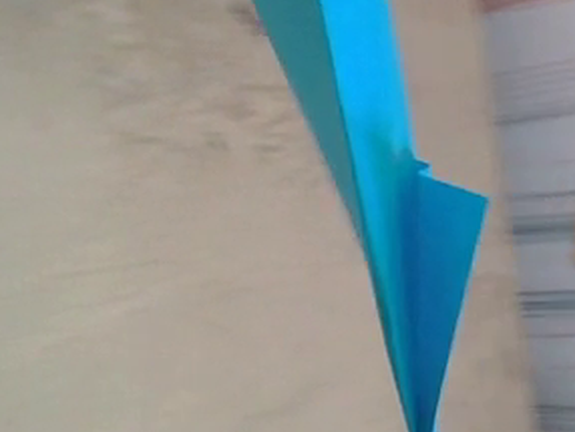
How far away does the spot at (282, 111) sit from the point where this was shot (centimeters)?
41.8
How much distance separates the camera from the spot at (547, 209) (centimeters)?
69.8
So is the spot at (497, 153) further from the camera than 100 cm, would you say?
No.
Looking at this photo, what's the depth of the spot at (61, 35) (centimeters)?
30.7
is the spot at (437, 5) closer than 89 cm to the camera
Yes.
